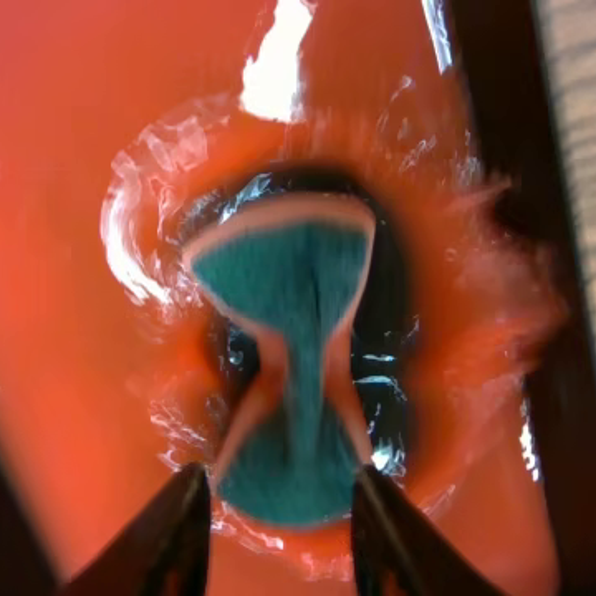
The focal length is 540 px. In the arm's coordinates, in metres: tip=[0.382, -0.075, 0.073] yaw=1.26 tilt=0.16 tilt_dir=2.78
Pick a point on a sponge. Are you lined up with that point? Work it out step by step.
Sponge: pixel (277, 264)
Going straight down, the gripper lands at: (277, 399)
Error right in the image ≈ 0.000 m
Error up in the image ≈ 0.033 m
Image right, in the arm's axes = (cos(yaw), sin(yaw)) = (cos(1.26), sin(1.26)) = (0.306, 0.952)
Image up, in the arm's axes = (-sin(yaw), cos(yaw)) = (-0.952, 0.306)
Move = error right × image right + error up × image up = 0.000 × (0.306, 0.952) + 0.033 × (-0.952, 0.306) = (-0.031, 0.010) m
New position = tip + move = (0.382, -0.075) + (-0.031, 0.010) = (0.351, -0.065) m
Length of the move = √((-0.031)² + 0.010²) = 0.033 m
Lined up (within 0.02 m)? 0.033 ≥ 0.02, so no
